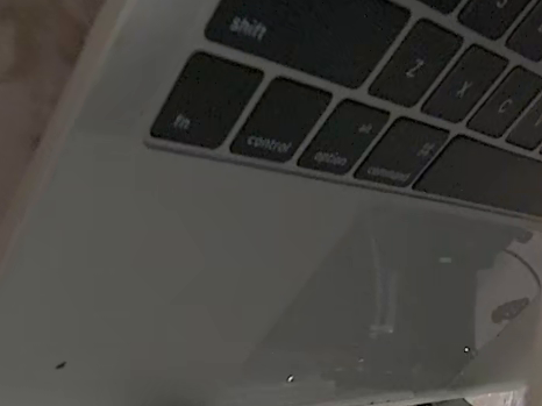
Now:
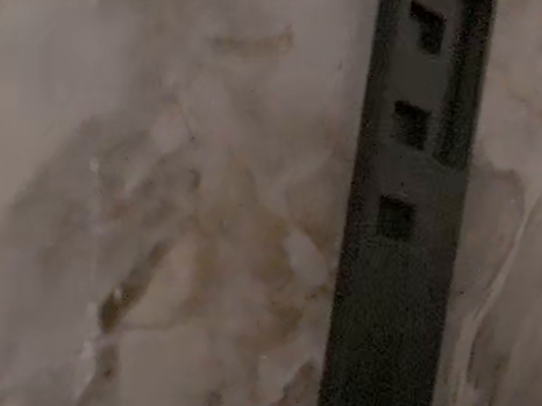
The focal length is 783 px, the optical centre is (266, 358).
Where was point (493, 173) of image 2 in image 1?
hidden
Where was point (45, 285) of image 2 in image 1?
out of view
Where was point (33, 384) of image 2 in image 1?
out of view
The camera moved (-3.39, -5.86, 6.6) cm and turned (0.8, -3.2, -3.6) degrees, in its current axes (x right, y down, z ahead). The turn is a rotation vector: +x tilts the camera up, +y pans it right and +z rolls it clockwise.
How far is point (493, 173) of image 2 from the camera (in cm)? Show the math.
Match in image 1: hidden, so can't triangulate
Estimated depth: about 18.2 cm
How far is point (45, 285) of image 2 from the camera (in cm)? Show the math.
Match in image 1: out of view, so can't triangulate
Estimated depth: about 11.1 cm
